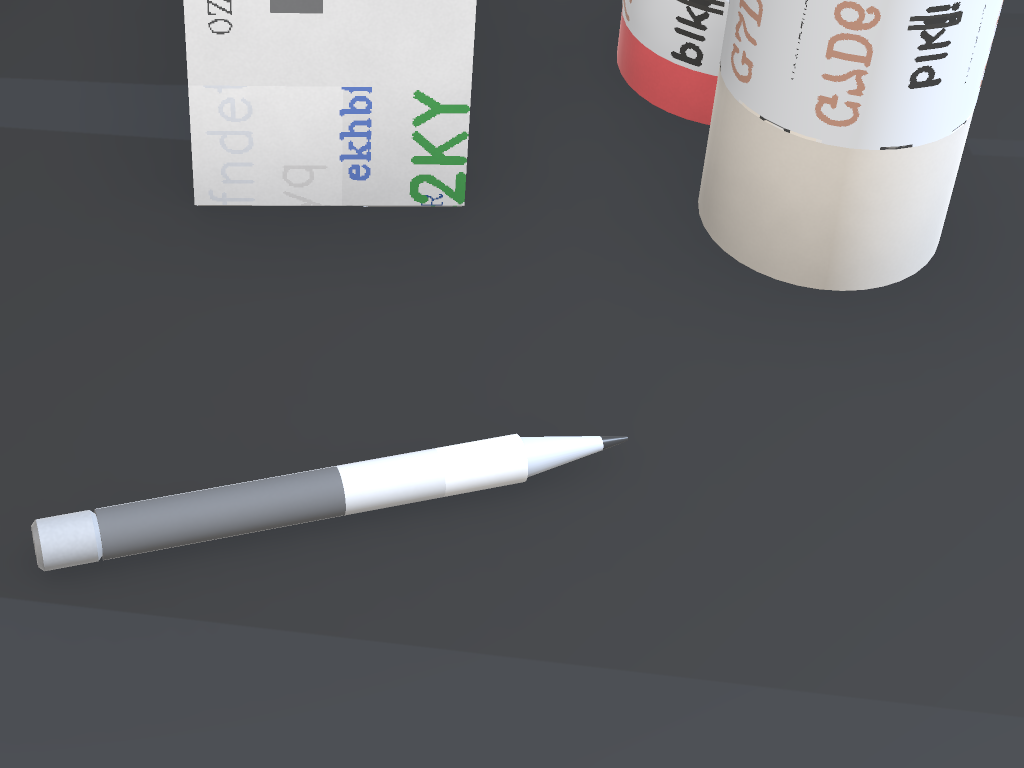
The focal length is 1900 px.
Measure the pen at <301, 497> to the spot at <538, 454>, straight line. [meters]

0.050

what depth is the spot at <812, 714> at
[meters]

0.351

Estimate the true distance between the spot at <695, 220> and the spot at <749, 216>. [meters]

0.024

